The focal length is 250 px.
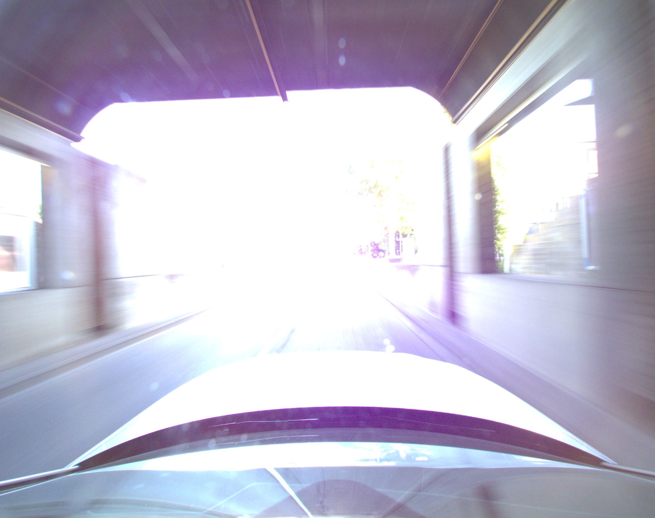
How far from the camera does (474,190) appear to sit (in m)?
4.25

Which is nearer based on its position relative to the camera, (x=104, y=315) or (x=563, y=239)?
(x=563, y=239)

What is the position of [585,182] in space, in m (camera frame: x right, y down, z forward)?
(2.30, -0.67, 2.23)

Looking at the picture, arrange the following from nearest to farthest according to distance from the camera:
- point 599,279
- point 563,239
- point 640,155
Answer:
point 640,155 → point 599,279 → point 563,239

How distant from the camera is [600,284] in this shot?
2.15 metres

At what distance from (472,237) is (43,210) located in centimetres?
757

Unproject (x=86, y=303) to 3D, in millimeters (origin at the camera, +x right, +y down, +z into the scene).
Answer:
(-4882, 901, 4862)

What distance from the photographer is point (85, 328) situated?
4.81 meters

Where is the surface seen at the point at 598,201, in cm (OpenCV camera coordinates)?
(233, -48, 214)

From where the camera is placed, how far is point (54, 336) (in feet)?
13.9

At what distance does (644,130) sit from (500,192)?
7.92 feet

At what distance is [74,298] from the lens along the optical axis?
15.0ft

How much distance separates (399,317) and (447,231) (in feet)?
8.46

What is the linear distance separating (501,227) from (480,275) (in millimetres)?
1107

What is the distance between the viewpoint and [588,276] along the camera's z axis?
2.24m

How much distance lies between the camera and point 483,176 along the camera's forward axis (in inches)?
166

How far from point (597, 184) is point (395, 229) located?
876 inches

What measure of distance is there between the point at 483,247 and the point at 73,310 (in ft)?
24.6

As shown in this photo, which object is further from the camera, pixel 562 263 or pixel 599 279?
pixel 562 263

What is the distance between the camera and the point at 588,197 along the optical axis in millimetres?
2205

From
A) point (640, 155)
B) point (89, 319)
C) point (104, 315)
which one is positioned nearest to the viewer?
point (640, 155)

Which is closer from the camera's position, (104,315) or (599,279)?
(599,279)

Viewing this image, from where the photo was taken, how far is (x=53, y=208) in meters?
4.36
